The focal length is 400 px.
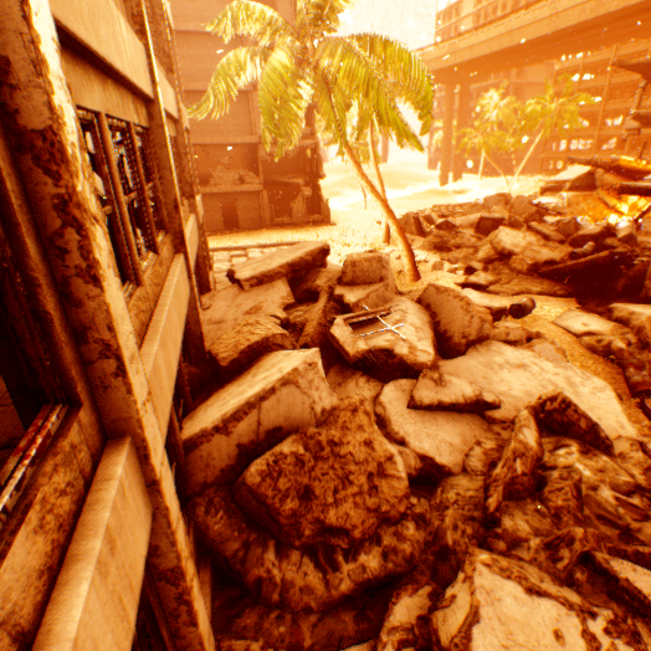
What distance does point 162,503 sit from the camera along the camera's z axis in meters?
2.87

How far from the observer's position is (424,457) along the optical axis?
18.8 ft

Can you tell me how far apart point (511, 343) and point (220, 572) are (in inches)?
315

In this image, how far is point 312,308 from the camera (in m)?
9.78

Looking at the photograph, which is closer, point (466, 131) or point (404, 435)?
point (404, 435)

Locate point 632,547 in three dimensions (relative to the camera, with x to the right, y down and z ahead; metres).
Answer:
(3.55, 2.55, 4.38)

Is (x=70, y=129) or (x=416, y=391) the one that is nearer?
(x=70, y=129)

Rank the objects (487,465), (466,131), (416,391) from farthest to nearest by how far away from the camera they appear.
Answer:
(466,131)
(416,391)
(487,465)

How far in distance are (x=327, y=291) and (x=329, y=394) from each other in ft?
17.1

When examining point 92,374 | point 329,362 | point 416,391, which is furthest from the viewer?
point 329,362

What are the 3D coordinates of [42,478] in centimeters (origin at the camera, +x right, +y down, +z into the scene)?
(-119, 65, 176)

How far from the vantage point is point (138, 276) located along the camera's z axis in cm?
410

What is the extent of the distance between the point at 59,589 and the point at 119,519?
0.48m

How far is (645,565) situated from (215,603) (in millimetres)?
5030

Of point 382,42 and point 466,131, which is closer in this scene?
point 382,42

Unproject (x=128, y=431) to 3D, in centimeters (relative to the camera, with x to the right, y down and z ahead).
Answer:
(-123, 67, 260)

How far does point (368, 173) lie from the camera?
7546 centimetres

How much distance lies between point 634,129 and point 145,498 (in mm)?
34460

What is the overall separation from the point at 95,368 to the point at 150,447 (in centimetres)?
68

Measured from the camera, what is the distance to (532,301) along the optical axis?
12347 mm

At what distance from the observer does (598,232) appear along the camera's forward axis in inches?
608

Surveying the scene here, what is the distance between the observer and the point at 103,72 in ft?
12.4

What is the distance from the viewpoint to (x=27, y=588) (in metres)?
1.54
